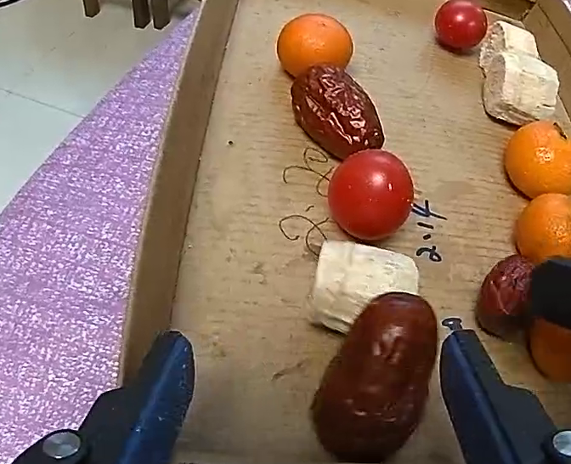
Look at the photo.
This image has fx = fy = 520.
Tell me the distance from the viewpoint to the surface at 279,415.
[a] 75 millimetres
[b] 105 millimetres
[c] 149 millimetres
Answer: c
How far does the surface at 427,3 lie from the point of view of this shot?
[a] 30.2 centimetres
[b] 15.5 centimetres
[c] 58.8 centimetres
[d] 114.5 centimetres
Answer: a
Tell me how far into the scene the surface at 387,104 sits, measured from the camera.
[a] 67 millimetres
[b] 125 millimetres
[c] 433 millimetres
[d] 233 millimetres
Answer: d
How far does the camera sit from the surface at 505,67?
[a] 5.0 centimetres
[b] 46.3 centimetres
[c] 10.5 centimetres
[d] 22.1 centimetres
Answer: d
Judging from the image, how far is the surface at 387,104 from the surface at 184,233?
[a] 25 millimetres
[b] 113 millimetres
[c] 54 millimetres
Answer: b
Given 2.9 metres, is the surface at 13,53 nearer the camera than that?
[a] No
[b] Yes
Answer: b
